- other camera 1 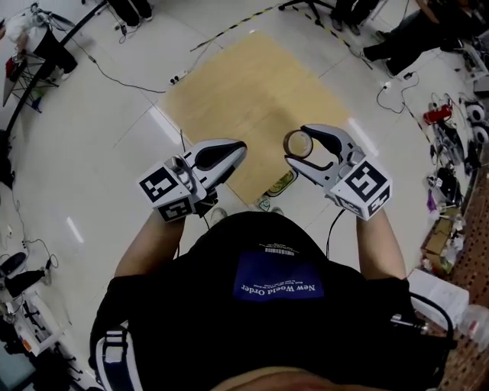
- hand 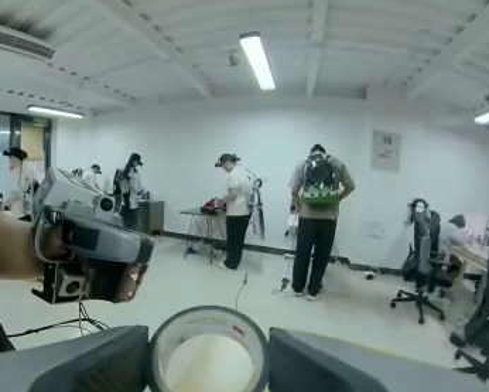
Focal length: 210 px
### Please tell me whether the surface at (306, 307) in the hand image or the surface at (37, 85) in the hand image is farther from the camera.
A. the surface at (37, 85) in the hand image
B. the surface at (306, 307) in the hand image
A

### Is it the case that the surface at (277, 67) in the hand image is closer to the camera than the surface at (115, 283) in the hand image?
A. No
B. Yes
A

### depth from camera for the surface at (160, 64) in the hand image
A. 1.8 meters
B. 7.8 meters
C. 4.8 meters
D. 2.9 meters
D

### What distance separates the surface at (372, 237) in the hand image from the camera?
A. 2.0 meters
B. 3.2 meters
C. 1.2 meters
B

